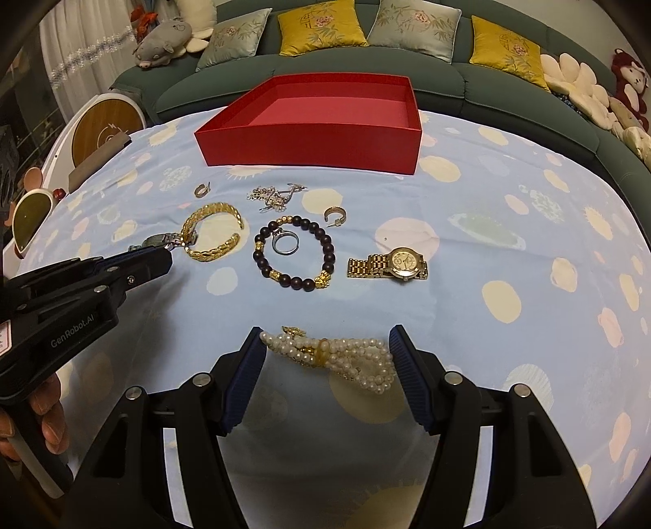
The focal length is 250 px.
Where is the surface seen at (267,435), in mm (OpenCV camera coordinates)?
(-32, 92, 110)

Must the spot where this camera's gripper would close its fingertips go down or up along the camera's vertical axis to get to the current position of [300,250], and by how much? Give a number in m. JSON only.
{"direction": "up", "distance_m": 0.047}

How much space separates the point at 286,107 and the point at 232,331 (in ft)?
1.22

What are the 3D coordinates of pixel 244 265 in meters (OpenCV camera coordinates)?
(-0.059, 0.001, 0.177)

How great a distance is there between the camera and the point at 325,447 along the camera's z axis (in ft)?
0.34

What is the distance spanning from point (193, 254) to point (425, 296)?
0.588 feet

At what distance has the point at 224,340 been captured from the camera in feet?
0.47

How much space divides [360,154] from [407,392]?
0.20m

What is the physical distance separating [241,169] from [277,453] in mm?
262

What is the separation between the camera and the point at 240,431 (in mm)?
111

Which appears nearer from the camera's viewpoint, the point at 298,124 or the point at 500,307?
the point at 500,307

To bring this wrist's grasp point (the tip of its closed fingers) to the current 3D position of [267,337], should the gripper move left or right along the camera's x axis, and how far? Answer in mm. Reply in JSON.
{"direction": "left", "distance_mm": 29}

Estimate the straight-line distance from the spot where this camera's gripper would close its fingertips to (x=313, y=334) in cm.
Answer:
1.8

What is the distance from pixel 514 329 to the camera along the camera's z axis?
12.9cm

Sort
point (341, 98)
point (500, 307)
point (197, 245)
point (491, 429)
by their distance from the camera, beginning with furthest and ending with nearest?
point (341, 98) → point (197, 245) → point (500, 307) → point (491, 429)

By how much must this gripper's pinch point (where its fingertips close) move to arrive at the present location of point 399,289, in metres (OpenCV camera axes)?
(0.046, -0.020, 0.027)

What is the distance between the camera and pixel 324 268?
0.17m

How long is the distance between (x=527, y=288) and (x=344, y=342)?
148 mm

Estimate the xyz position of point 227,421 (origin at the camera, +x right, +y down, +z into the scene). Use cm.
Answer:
(-2.9, 4.6, 5.9)

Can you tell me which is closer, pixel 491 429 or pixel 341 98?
pixel 491 429

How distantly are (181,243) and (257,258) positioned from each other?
0.266 ft

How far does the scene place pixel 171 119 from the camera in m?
0.95

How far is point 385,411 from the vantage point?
114mm

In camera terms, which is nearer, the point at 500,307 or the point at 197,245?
the point at 500,307

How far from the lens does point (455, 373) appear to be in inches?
2.84

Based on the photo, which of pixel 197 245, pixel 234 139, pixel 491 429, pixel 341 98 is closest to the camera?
pixel 491 429

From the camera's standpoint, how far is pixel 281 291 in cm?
16.2
